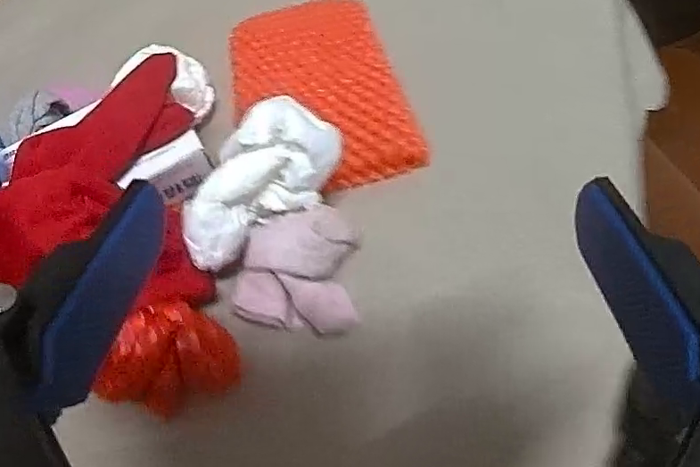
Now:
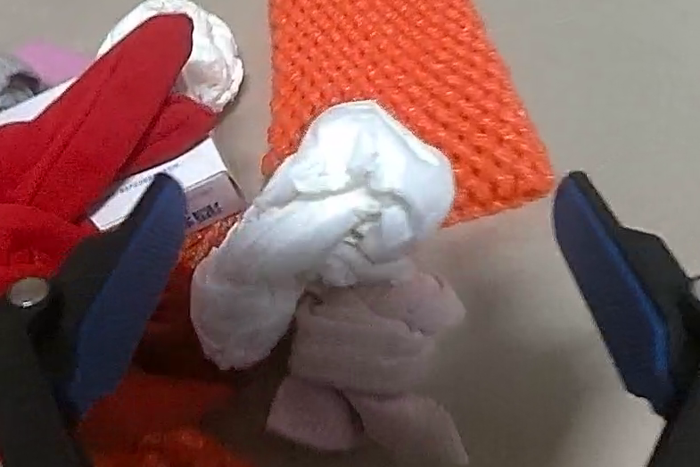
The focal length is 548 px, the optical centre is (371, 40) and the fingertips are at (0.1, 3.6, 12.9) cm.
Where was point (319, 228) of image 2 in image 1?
[257, 170]
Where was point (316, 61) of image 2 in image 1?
[263, 84]
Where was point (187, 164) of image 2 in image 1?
[178, 146]
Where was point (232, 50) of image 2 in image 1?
[205, 80]
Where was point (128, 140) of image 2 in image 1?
[140, 132]
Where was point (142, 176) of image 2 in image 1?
[149, 155]
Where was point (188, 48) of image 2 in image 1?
[174, 75]
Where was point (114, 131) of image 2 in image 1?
[130, 127]
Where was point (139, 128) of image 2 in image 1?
[146, 124]
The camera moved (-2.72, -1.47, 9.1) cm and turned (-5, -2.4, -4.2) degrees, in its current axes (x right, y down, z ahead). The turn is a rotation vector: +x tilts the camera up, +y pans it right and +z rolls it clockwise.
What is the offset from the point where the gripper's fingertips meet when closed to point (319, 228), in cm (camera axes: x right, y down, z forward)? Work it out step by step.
In image 1: (257, 170)
Lens distortion: small
With the camera's turn undone = (257, 170) rotated by (5, 2.4, 4.2) degrees = (275, 112)
Shift in y = 112 - 228 = -116 px
Pixels from centre = 112 - 40 = 72 px
Depth = (focal length * move down - pixels from centre * move ahead) / shift = (548 * (-1.47) - 72 * 9.1) / (-116) = (-805.56 - 655.2) / (-116) = -1460.76 / (-116) = 12.6 cm
Right of the camera: about -1.2 cm
Down from the camera: about 4.5 cm
From the fingertips = (right, down, depth) - fingertips = (-1.2, 4.5, 12.6) - (0.1, 3.6, 12.9) = (-1.3, 0.9, -0.3) cm
Would closing now pinch that exact spot? yes
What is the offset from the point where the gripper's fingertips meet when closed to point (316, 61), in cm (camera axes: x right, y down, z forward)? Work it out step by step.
In image 1: (263, 84)
Lens distortion: small
With the camera's turn undone = (263, 84) rotated by (5, 2.4, 4.2) degrees = (286, 29)
Shift in y = 29 - 61 = -32 px
Pixels from centre = 29 - 40 = -11 px
Depth = (focal length * move down - pixels from centre * move ahead) / shift = (548 * (-1.47) - (-11) * 9.1) / (-32) = (-805.56 - (-100.1)) / (-32) = -705.46 / (-32) = 22.0 cm
Right of the camera = (x - centre x) * depth / focal length = (316 - 371) * 22.0 / 548 = -2.2 cm
Down from the camera = (y - centre y) * depth / focal length = (61 - 40) * 22.0 / 548 = 0.8 cm
From the fingertips = (right, down, depth) - fingertips = (-2.2, 0.8, 22.0) - (0.1, 3.6, 12.9) = (-2.3, -2.8, 9.1) cm
Would closing now pinch that exact spot? no
